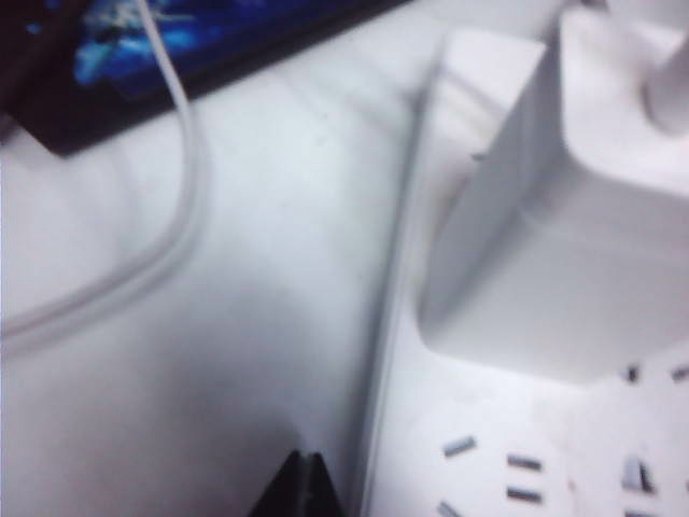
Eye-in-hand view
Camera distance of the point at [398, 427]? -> Somewhere near 111 millimetres.
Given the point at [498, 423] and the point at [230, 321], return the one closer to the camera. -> The point at [498, 423] is closer to the camera.
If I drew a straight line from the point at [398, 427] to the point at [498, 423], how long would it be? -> approx 23 millimetres
